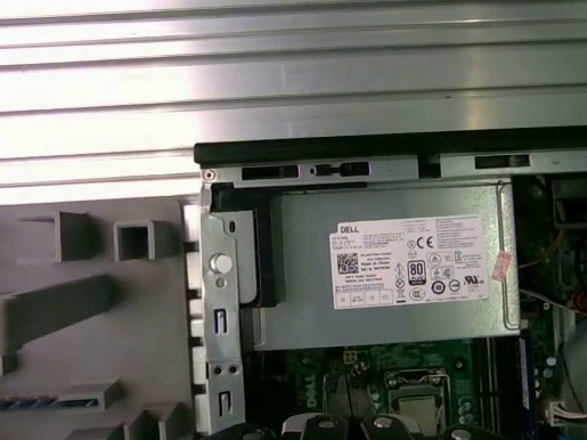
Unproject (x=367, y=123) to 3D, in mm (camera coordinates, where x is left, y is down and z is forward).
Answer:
(-63, -82, 382)

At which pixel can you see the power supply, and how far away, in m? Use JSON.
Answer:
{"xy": [388, 267], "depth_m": 0.221}

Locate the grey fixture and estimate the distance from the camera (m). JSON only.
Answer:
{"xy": [127, 348], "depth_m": 0.378}

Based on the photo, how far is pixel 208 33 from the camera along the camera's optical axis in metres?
0.39

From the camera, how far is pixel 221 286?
21.1 cm

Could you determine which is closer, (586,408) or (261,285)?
(261,285)

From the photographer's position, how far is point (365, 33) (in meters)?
0.38

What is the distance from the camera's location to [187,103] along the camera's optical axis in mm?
387

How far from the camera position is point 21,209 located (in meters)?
0.38

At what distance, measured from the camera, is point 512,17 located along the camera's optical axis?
37.9 cm

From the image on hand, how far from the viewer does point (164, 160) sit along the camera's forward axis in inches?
15.23

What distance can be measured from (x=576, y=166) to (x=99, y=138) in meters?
0.35

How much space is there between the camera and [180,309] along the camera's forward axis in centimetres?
37.8

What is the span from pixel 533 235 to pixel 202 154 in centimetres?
28.9

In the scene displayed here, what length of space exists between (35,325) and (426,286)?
0.736 ft

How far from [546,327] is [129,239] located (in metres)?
0.34

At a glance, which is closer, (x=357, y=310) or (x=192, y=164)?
(x=357, y=310)

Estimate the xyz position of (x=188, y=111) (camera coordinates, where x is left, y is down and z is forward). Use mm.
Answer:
(88, -92, 387)
